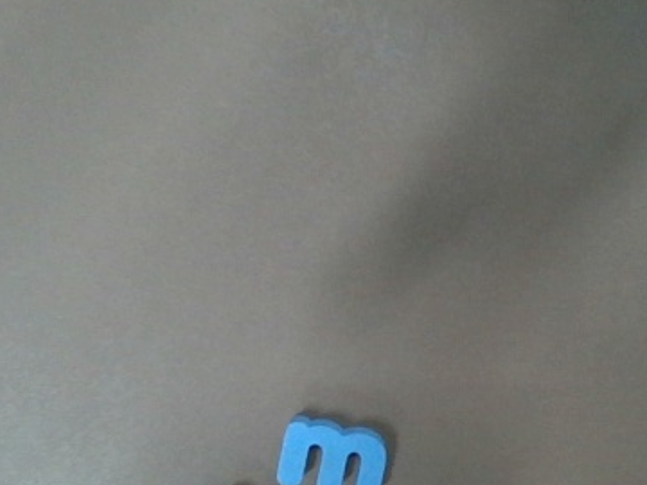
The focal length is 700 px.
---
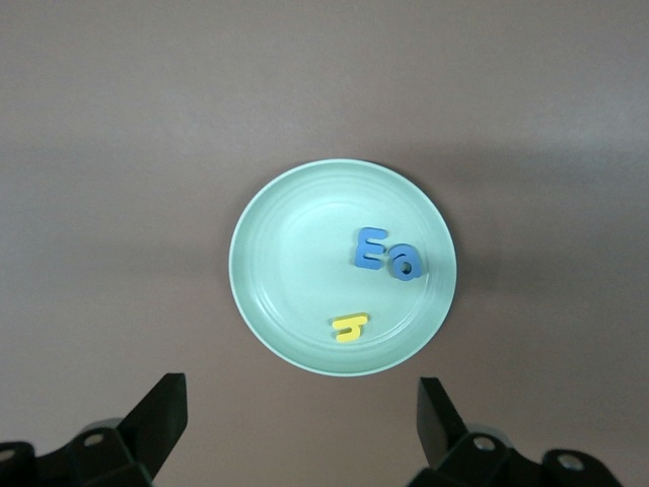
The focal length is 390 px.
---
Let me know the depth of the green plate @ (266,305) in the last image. 37.9 centimetres
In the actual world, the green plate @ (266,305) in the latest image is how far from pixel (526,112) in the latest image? 28.2 centimetres
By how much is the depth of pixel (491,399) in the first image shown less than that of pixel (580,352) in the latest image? 12.2 centimetres
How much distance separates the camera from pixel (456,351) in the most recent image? 37.8 centimetres
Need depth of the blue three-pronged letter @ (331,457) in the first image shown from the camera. 23.8 centimetres
